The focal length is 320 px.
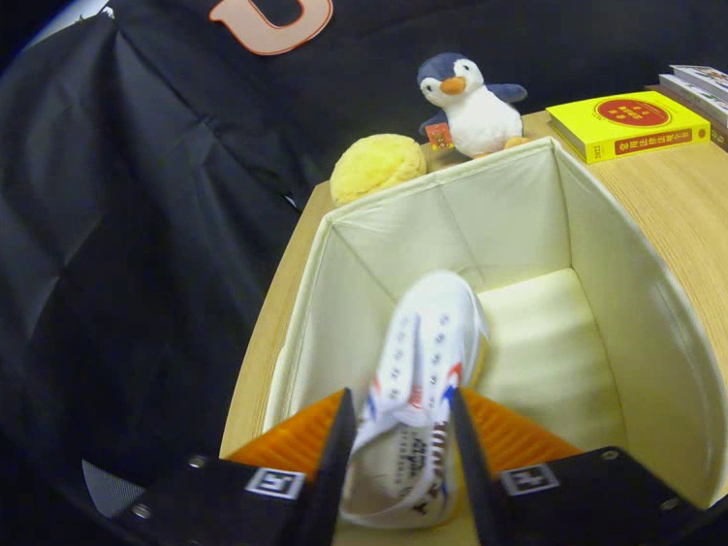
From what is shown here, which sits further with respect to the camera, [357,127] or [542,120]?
[357,127]

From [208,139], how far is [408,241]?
82.6 centimetres

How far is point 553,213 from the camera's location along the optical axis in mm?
225

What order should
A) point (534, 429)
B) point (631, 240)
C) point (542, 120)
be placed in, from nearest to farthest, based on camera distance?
1. point (534, 429)
2. point (631, 240)
3. point (542, 120)

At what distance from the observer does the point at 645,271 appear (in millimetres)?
106

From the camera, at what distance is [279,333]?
45.1 cm

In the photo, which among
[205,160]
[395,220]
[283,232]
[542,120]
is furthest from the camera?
[283,232]

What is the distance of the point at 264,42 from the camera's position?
0.553 meters

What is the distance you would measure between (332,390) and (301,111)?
0.815 meters

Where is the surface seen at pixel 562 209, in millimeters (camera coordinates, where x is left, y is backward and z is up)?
(-163, -221, 60)

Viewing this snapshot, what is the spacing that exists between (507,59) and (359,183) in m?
0.492

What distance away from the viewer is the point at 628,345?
0.475 feet

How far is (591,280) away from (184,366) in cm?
96.3

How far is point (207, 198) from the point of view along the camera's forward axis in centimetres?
83.6

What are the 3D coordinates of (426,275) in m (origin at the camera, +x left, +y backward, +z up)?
(-0.060, -0.305, -0.003)

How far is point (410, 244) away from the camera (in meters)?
0.278

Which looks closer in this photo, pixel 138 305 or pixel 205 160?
pixel 138 305

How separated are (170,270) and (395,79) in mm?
850

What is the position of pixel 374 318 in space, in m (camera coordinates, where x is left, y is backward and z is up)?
(-0.009, -0.279, -0.046)

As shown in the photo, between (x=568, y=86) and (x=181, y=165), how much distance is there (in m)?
1.039

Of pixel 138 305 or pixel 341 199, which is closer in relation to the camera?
pixel 341 199

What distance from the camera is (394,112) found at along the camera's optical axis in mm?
694

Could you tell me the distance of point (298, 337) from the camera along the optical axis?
188mm
